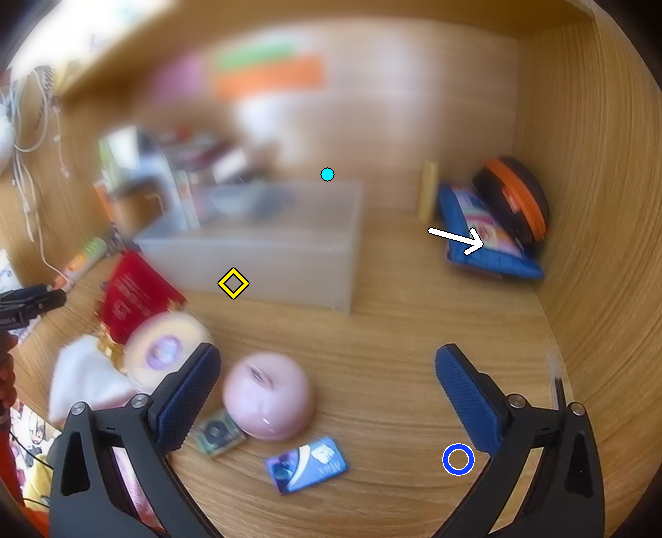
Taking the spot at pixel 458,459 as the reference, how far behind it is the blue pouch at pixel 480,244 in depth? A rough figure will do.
0.11 metres.
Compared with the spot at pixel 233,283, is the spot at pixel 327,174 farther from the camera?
Yes.
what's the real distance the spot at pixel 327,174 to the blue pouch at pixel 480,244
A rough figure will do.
0.29 metres.
